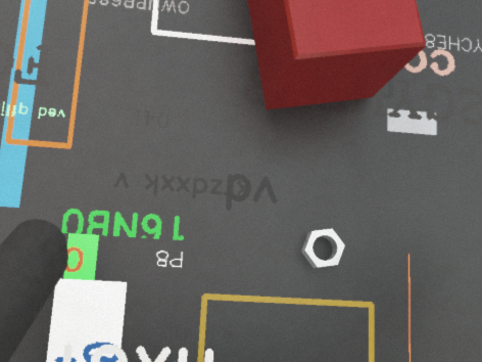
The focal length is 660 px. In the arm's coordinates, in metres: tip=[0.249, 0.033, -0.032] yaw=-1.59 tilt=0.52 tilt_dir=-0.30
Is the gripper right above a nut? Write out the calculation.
Nut: at (335, 245)
Where the gripper would land: (271, 258)
Gap right in the picture ≈ 0.017 m
Gap up in the picture ≈ 0.002 m
Picture right, in the arm's axes = (cos(yaw), sin(yaw)) = (cos(-1.59), sin(-1.59)) = (-0.019, -1.000)
Picture up, in the arm's axes = (-sin(yaw), cos(yaw)) = (1.000, -0.019)
Move = gap right * picture right + gap up * picture up = 0.017 * (-0.019, -1.000) + 0.002 * (1.000, -0.019) = (0.002, -0.017) m
New position = tip + move = (0.249, 0.033) + (0.002, -0.017) = (0.251, 0.016) m
Length of the move = sqrt(0.002^2 + (-0.017)^2) = 0.017 m
Lined up (within 0.02 m)? 0.017 < 0.02, so yes
